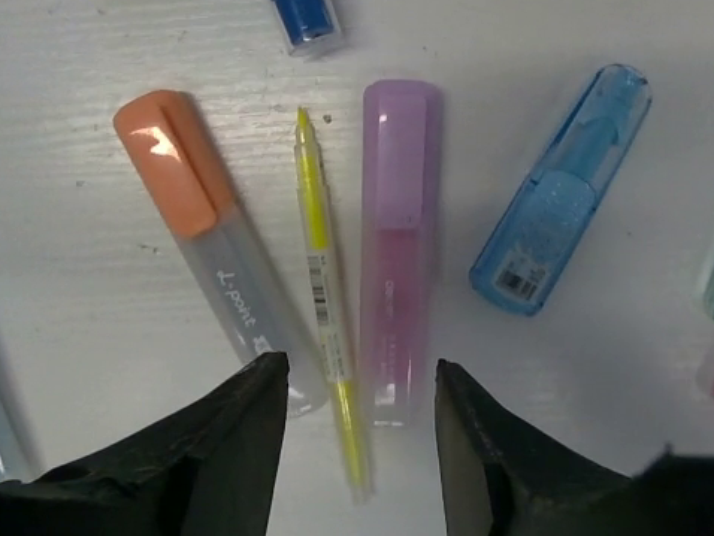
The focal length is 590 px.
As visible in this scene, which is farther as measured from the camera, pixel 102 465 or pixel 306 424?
pixel 306 424

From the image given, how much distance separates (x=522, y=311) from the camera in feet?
0.634

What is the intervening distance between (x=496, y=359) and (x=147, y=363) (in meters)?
0.128

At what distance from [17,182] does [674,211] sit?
0.224 metres

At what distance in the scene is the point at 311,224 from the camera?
198mm

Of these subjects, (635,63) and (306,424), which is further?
(306,424)

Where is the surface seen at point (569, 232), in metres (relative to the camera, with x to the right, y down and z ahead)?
(0.068, -0.011, 0.187)

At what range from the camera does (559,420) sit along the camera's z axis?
0.700 feet

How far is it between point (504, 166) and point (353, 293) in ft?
0.220

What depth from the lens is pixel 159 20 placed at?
0.629 feet

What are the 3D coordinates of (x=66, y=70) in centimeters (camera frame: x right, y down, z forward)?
(-9.4, -6.3, 19.6)

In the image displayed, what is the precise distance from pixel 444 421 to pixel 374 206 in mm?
93

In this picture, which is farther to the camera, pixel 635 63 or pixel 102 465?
pixel 635 63

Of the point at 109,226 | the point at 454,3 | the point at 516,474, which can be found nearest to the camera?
the point at 516,474

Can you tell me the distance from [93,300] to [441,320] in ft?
0.408

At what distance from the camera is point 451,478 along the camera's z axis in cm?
10.0

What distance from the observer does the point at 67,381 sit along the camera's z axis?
220 millimetres

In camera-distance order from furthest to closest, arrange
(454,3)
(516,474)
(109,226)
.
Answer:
(109,226), (454,3), (516,474)

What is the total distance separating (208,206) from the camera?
0.187 m

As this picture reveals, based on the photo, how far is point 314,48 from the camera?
0.627 feet

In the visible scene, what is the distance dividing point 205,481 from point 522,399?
0.155 metres

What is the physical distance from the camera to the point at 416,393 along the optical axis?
0.691 ft

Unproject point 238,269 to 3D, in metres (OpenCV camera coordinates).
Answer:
(-0.040, 0.001, 0.199)
